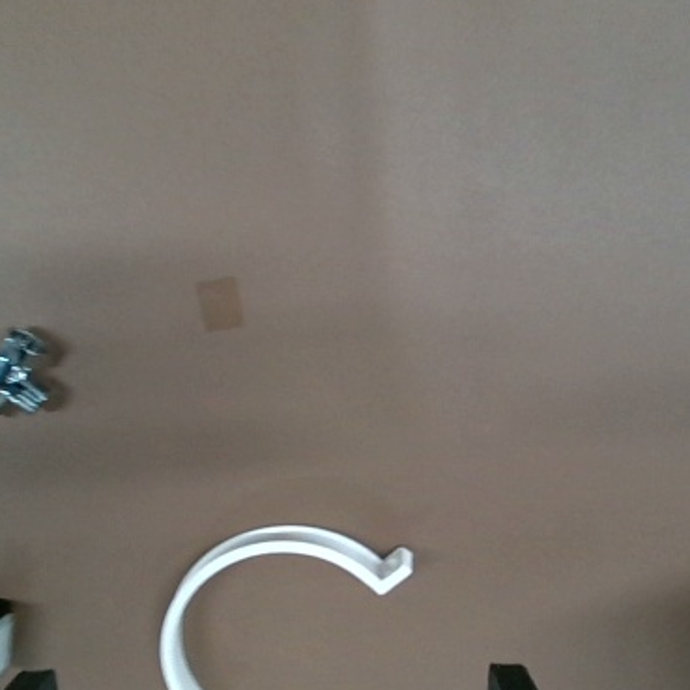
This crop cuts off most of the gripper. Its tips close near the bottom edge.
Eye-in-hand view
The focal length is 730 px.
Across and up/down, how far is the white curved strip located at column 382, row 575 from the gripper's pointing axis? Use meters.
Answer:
right by 0.05 m, down by 0.07 m
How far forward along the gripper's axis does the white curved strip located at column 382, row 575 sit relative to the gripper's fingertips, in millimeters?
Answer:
approx. 278 mm
